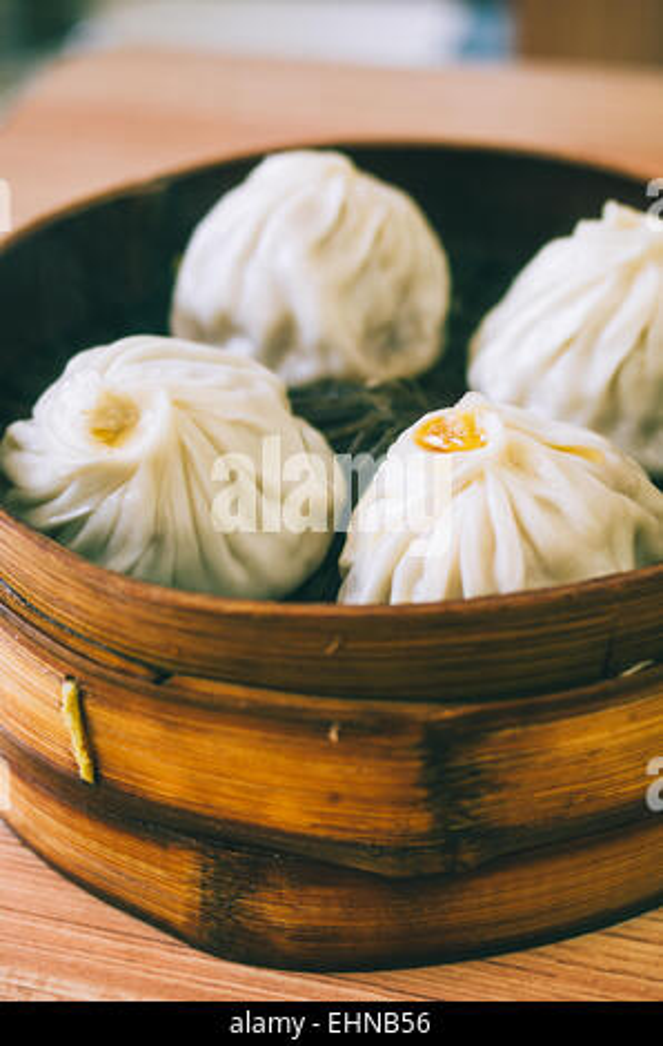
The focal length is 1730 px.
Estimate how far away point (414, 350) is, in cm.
35.5
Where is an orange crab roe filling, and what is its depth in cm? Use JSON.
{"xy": [450, 435], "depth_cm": 28.0}
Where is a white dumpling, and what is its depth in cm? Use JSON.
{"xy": [317, 272], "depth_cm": 34.6}
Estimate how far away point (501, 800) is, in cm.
25.6
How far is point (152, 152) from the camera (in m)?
0.46
